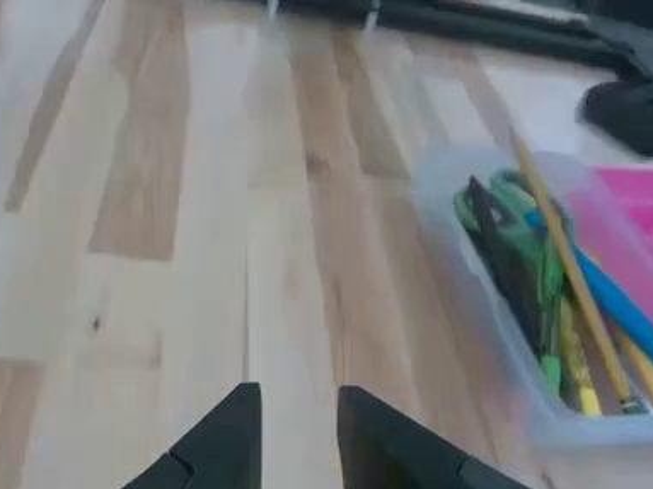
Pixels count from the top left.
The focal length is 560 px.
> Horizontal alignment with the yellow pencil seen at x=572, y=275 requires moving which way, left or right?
right
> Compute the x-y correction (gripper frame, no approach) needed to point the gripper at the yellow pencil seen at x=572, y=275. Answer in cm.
right 18.0 and down 3.8
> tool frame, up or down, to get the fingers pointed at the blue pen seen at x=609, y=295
down
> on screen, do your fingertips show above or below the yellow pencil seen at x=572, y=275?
below
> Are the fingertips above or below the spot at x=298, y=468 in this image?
above
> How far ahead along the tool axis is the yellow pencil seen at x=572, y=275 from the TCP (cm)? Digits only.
21.7
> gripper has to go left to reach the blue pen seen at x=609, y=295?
no
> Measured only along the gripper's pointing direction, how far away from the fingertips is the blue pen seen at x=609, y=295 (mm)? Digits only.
210
